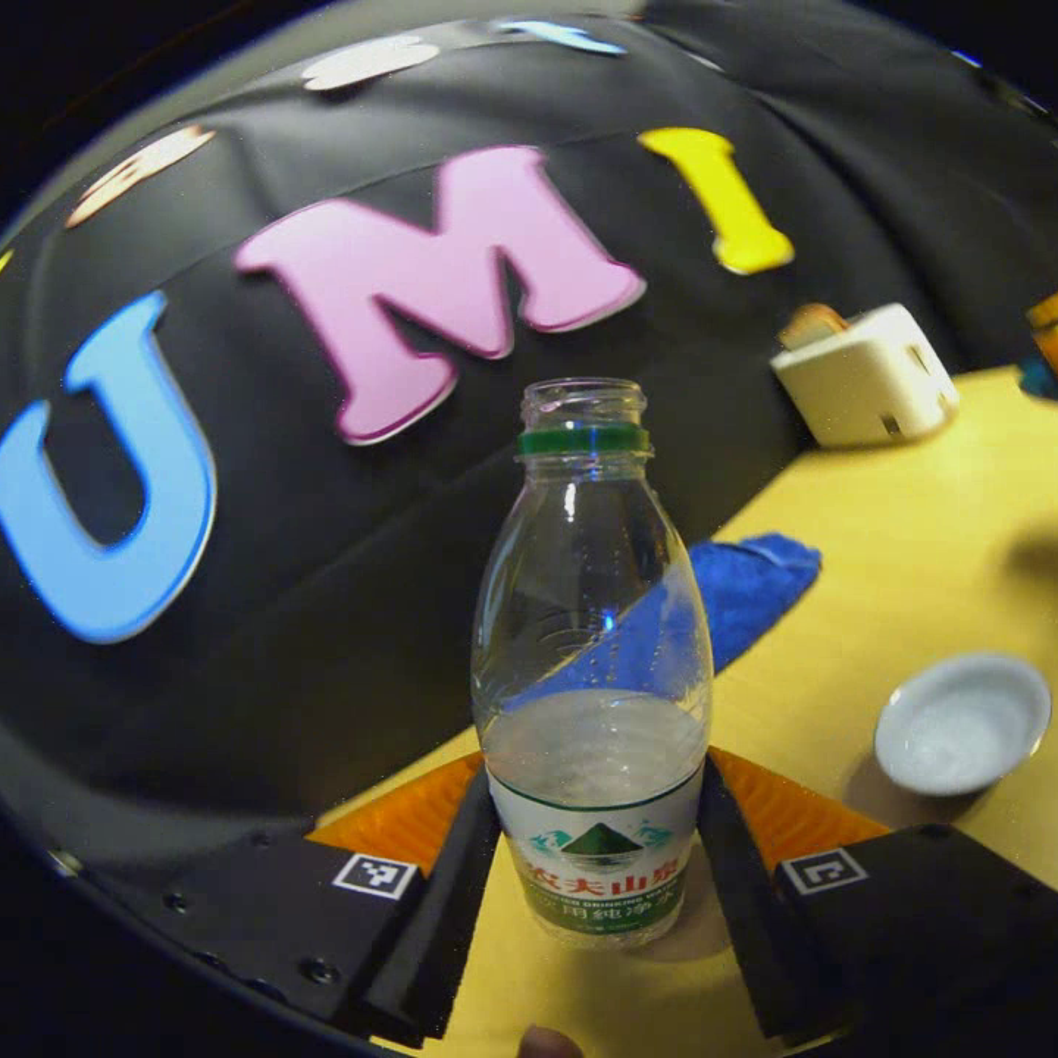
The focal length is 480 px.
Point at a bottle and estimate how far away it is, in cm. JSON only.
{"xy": [592, 656], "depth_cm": 8.8}
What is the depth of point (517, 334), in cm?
38.6
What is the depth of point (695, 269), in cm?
44.4
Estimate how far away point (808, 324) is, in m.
0.482
